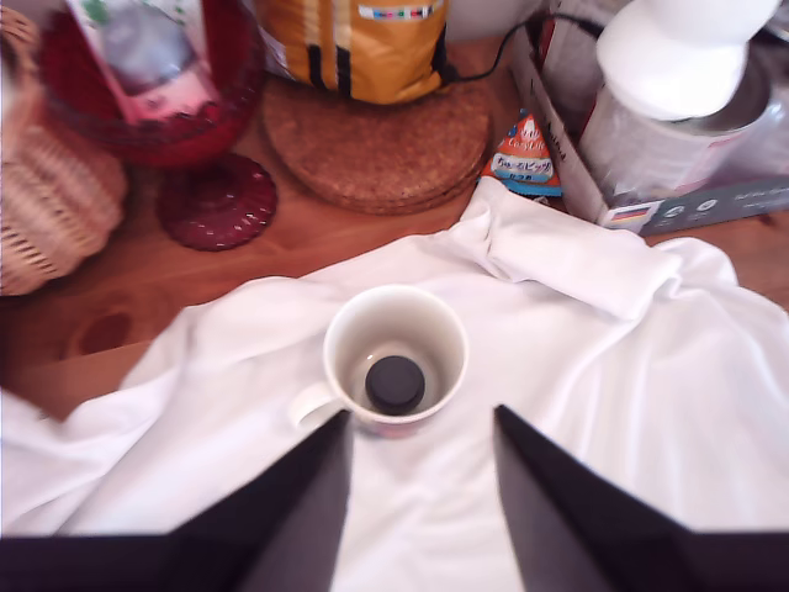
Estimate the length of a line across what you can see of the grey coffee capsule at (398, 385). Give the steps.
Real size: about 3.7 cm
Edges: (365, 385), (424, 385)
Apparent size = 424 - 365 = 59 px
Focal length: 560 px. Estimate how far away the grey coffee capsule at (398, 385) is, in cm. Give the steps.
Distance from the camera = focal length * real size / apparent size = 560 * 3.7 / 59 = 35.1 cm
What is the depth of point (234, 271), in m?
0.425
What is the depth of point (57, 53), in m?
0.308
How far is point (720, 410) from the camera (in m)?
0.376
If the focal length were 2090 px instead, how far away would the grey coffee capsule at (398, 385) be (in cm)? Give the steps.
Distance from the camera = focal length * real size / apparent size = 2090 * 3.7 / 59 = 131.1 cm
